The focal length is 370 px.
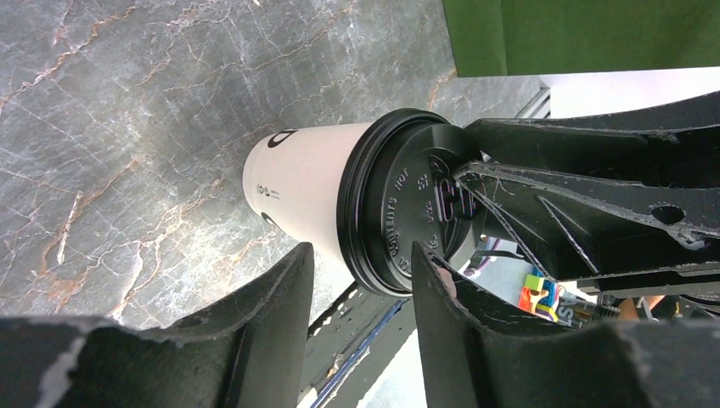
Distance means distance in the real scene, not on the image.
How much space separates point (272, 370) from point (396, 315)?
31.9 cm

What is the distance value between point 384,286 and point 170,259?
0.13m

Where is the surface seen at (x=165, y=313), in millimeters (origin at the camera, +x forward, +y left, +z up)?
(207, 114, -61)

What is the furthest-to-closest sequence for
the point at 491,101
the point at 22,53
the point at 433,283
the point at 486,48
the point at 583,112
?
1. the point at 583,112
2. the point at 491,101
3. the point at 486,48
4. the point at 22,53
5. the point at 433,283

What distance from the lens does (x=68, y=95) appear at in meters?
0.16

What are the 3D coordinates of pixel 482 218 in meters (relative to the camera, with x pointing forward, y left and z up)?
(0.186, -0.059, -0.007)

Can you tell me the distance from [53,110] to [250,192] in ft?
0.32

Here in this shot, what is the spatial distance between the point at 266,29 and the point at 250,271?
6.05 inches

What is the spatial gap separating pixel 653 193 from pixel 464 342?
124 millimetres

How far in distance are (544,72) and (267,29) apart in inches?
9.96

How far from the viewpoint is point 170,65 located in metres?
0.19

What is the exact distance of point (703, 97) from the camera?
0.507 ft

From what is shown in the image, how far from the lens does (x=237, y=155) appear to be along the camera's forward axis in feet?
0.73

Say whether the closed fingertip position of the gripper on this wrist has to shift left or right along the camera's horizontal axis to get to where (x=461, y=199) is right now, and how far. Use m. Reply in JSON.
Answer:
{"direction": "right", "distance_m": 0.048}

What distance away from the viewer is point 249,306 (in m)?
0.08

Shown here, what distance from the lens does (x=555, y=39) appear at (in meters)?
0.31

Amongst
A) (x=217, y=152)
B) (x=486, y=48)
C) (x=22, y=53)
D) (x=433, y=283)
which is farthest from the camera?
(x=486, y=48)

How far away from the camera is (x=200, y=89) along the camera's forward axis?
0.20m

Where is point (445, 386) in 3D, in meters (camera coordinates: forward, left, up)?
(0.081, -0.018, -0.040)

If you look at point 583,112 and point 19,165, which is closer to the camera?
point 19,165

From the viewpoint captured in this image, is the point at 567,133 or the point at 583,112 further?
the point at 583,112

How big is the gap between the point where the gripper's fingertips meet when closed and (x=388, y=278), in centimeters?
1.7

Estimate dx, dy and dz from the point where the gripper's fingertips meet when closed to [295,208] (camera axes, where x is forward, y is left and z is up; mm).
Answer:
(27, 32, 17)

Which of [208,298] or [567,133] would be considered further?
[208,298]

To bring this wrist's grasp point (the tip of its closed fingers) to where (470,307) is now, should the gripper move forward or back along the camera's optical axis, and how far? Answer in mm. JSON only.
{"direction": "back", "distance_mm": 66}

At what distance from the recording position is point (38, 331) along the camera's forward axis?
1.31 inches

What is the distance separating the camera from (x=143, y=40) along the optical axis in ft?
0.58
